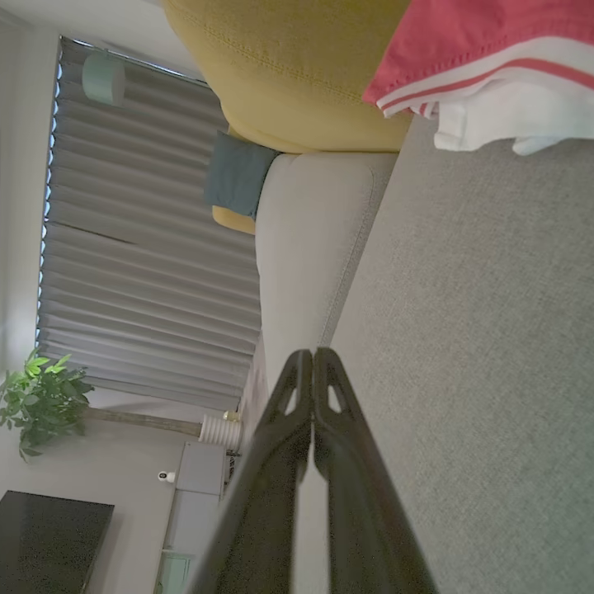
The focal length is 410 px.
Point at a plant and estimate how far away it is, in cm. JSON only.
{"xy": [43, 403], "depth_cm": 321.4}
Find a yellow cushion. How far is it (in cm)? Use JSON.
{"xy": [289, 54], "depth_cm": 45.6}
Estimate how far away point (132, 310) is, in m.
3.89
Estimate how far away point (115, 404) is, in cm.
399.6
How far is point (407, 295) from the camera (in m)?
0.28
